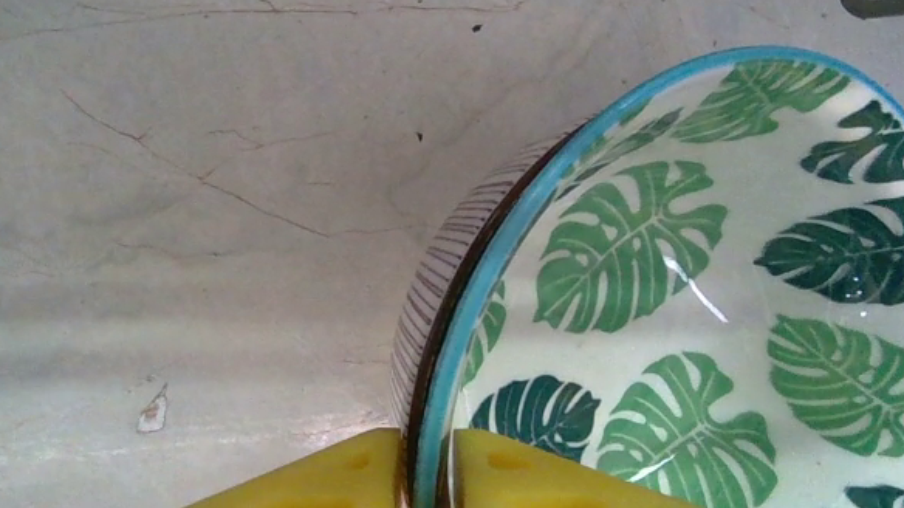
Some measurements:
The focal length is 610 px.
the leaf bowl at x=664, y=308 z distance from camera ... 0.14 m
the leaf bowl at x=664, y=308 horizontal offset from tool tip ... 0.06 m right
